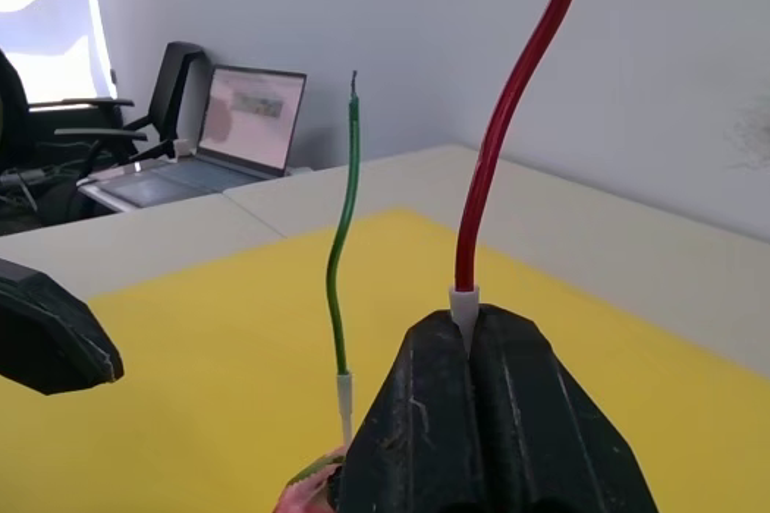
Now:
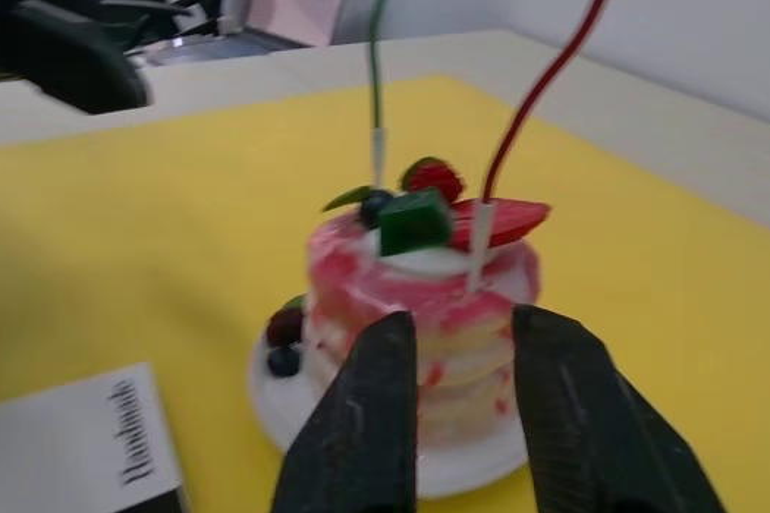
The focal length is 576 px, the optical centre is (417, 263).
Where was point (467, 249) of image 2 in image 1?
out of view
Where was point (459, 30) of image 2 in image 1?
[413, 145]
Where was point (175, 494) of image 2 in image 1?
out of view
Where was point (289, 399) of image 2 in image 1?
out of view
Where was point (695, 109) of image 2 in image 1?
[653, 220]
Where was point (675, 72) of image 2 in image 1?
[628, 183]
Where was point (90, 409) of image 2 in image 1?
out of view
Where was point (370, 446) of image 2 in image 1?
on the gripper
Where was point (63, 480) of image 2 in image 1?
out of view
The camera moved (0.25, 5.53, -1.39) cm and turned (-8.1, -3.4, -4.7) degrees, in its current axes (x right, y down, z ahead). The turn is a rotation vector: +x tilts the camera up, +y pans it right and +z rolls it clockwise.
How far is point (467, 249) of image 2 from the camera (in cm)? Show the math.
Same point in image 1: out of view, so can't triangulate
Depth ≈ 17.6 cm
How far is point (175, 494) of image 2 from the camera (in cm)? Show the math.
Same point in image 1: out of view, so can't triangulate
Depth ≈ 17.7 cm
